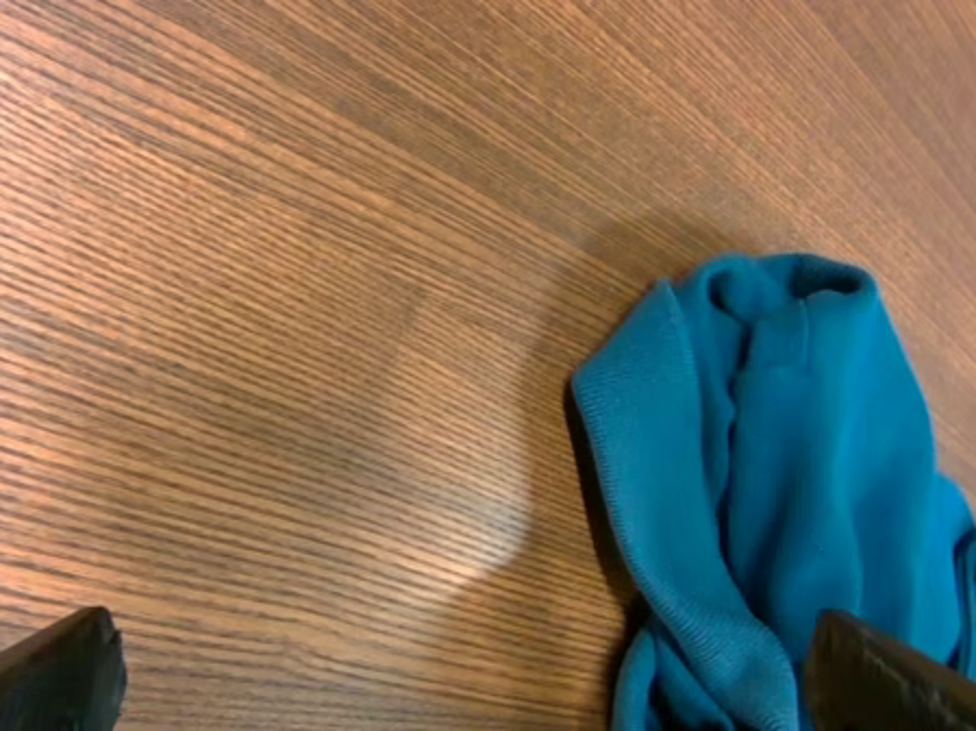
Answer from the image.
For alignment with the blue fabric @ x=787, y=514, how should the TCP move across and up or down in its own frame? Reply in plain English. The alignment correction needed for the blue fabric @ x=787, y=514 in the end effector's frame is 9.5 centimetres to the right and 5.1 centimetres down.
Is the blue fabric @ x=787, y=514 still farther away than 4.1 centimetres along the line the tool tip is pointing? yes
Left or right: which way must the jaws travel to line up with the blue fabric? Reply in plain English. In this image, the blue fabric sits on the gripper's right.
